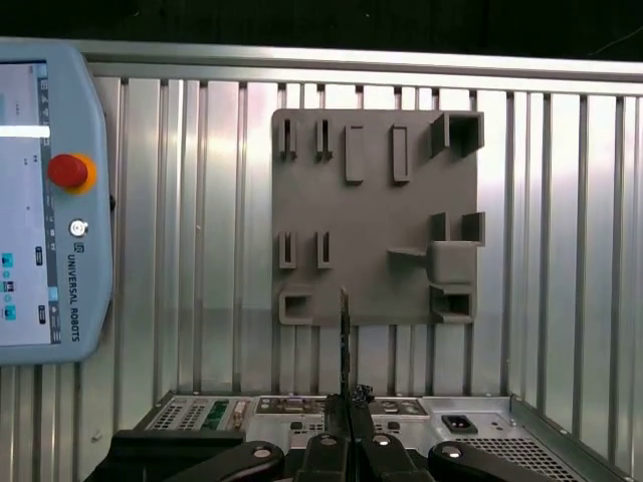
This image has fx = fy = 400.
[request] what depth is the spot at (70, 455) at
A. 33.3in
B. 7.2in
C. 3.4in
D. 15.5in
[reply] D.
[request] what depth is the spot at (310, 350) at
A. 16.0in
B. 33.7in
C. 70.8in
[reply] A.
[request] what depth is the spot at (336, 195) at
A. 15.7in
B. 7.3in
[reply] A.
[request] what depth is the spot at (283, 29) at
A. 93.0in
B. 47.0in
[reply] B.
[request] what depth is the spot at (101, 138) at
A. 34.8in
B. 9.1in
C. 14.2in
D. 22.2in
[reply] C.
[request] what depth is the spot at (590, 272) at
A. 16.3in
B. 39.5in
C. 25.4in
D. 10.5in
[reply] A.
